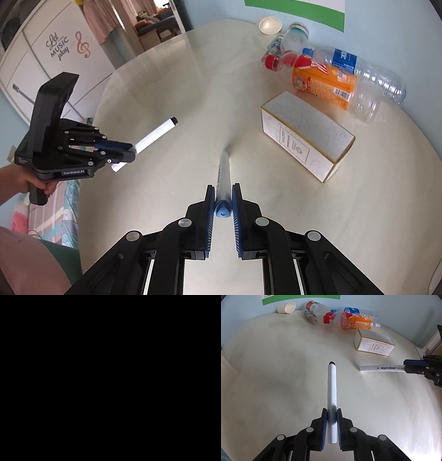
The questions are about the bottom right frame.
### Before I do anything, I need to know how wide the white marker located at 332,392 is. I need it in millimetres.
13 millimetres

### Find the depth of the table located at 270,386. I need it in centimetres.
19.6 centimetres

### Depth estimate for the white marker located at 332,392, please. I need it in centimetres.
14.0 centimetres

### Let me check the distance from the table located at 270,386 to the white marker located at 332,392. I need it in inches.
6.4 inches

